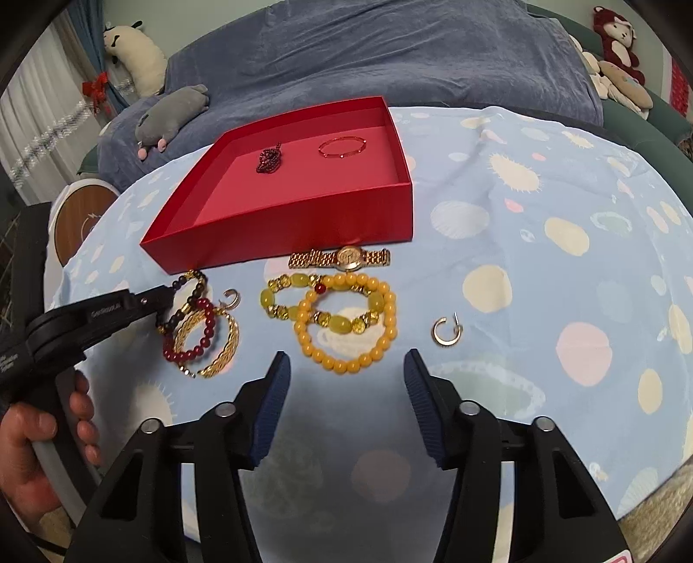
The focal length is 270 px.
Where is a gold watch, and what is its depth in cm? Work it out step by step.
Position in the image: (350, 259)
Endpoints: (289, 258), (390, 258)
Size in the image = 390 − 289 = 101 px
True size ≈ 7.7 cm
Depth = focal length × true size ÷ size in the image = 270 × 7.7 ÷ 101 = 20.6 cm
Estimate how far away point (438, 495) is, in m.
0.10
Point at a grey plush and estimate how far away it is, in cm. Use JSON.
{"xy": [162, 122], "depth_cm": 78.0}
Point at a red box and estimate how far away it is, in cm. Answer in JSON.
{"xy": [232, 206], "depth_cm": 27.5}
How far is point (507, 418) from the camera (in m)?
0.11
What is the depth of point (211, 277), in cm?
21.6
